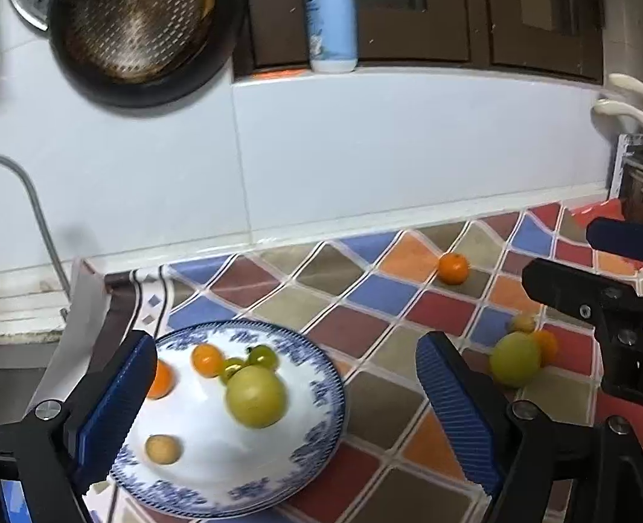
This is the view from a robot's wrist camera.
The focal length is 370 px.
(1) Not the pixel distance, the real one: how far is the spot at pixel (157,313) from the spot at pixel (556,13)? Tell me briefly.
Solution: My estimate is 84.3cm.
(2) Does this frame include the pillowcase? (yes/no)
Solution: No
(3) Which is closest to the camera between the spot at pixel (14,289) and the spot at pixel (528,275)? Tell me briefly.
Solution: Going with the spot at pixel (528,275).
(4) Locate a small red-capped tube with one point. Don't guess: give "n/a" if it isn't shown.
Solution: n/a
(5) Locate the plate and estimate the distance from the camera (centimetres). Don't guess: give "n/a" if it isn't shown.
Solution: (320,465), 23.8cm
